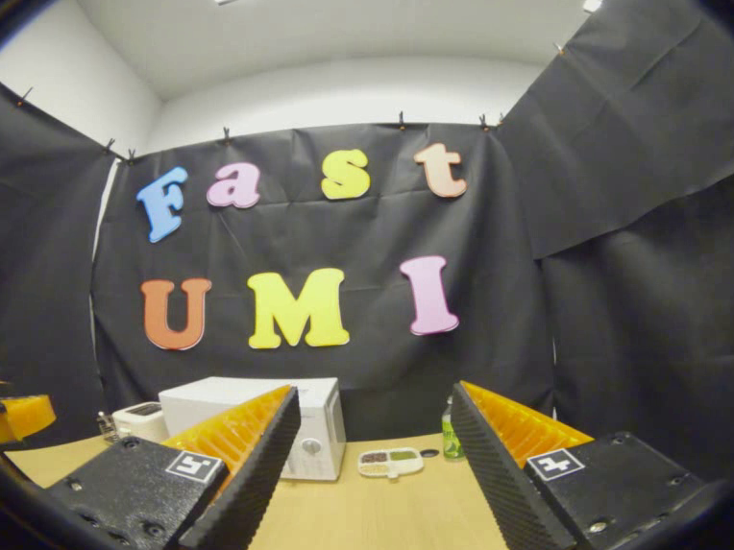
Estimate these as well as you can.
Tell me how far into the scene point (177, 210) sits, measured from the camera.
Answer:
1.08 m
Tell me how far into the scene point (427, 458) sits, measured from the camera.
Answer:
0.67 m
Tell me how far into the scene point (176, 385) sits, measured from the camera.
Answer:
0.93 m
Tell me how far into the scene point (169, 331) sits, measured from the camera.
Answer:
0.95 m
Tell me how far into the scene point (386, 93) sits, measured from the camera.
Answer:
1.74 m
Tell me how far into the scene point (456, 449) sits, measured from the camera.
Answer:
0.63 m
Find the depth of point (517, 356).
Answer:
0.96 m
